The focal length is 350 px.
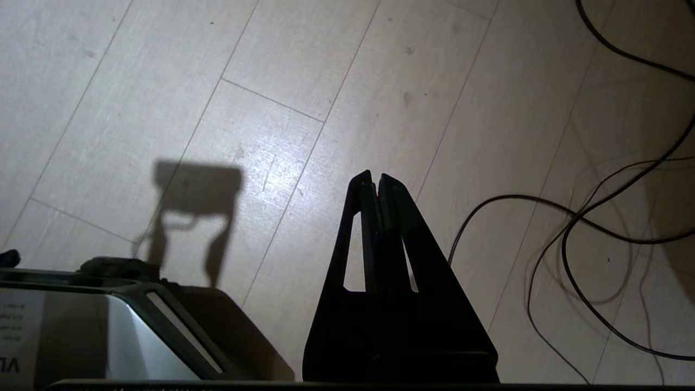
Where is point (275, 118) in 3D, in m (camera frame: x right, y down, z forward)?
(-0.130, -0.135, 0.610)

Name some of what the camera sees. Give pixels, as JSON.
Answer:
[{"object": "black cable", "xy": [580, 216]}]

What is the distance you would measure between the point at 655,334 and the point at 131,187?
0.946 metres

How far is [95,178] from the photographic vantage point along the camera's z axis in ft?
1.924

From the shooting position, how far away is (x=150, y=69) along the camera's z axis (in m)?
0.604

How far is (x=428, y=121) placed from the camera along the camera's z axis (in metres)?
0.622

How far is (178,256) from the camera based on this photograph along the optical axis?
22.97 inches

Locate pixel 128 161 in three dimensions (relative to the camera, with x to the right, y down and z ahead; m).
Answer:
(-0.376, -0.059, 0.592)

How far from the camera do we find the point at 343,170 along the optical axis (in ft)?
1.998

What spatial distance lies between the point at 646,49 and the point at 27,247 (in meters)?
1.148

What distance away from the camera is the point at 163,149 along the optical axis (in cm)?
59.6

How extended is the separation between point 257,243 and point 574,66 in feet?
2.153

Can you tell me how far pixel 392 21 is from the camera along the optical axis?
0.631m

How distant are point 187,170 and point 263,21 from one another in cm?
29.4

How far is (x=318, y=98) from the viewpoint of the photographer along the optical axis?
2.020 feet
